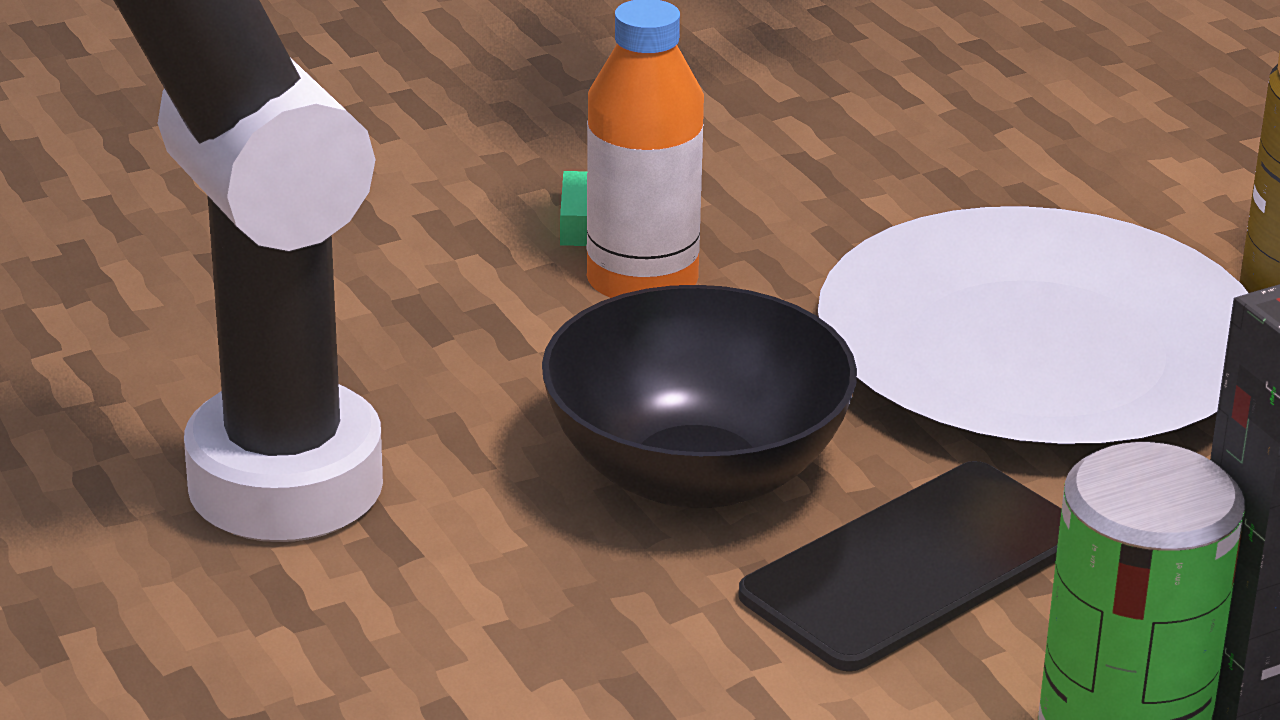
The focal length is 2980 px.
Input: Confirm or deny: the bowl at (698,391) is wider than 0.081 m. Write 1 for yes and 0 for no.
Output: 1
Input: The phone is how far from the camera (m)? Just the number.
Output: 1.24
